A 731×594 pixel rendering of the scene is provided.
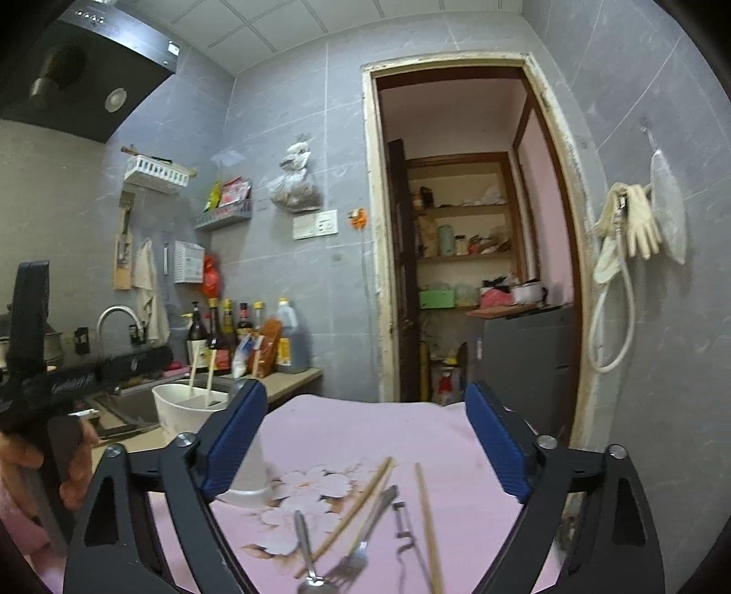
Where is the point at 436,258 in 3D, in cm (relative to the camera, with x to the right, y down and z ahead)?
(55.2, -34.8, 205.2)

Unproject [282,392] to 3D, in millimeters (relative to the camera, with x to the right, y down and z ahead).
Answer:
(-220, 239, 722)

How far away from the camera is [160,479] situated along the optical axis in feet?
0.166

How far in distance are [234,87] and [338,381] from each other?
163.9 cm

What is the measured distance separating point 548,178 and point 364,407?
4.957 feet

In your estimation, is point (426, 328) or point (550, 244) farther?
point (426, 328)

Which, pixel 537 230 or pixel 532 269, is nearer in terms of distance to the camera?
pixel 537 230

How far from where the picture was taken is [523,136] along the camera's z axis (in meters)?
1.414

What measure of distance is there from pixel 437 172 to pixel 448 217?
39.9 cm

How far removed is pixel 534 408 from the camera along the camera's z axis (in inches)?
41.99

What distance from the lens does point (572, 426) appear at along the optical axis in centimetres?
74.4

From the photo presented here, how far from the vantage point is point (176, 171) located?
77.3 centimetres

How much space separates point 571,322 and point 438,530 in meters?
1.205

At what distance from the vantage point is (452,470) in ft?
1.024

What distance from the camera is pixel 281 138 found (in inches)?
39.44

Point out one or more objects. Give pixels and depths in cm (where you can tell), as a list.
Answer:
- fork [361, 543]: 20.0 cm
- pink floral cloth [365, 438]: 42.8 cm
- spoon [304, 548]

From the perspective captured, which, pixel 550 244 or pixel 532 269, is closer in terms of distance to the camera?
pixel 550 244

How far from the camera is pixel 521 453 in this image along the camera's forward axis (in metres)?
0.064
